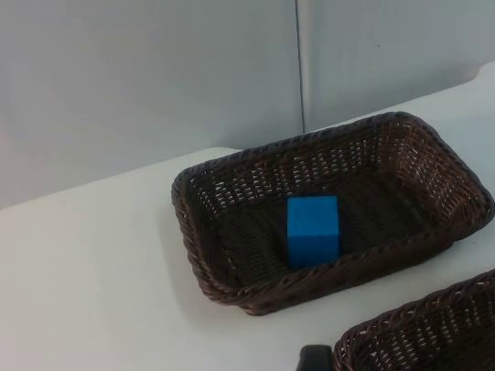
1. Which side edge of the image, right or left, would the wicker weave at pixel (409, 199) reach if pushed sideways along the longest route out?
left
2. If x were measured rightward from the left edge, which of the wicker weave and the image centre would have the higher x, the centre or the object?
the object
